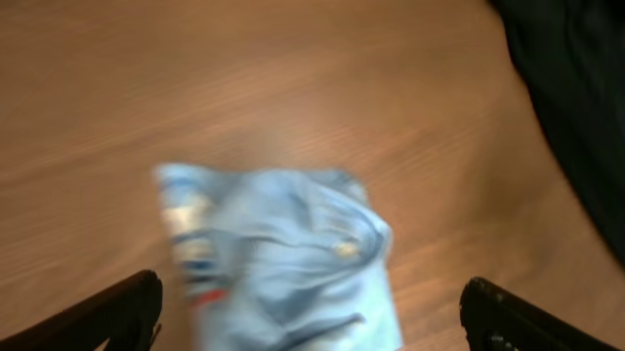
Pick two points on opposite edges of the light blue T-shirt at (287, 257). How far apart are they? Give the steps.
Physical size ≈ 19.8 cm
Edge pixels: (175, 257), (384, 257)
Apparent size = 384 - 175 = 209 px
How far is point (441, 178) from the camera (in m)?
0.356
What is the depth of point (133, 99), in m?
0.307
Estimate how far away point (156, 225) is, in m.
0.301
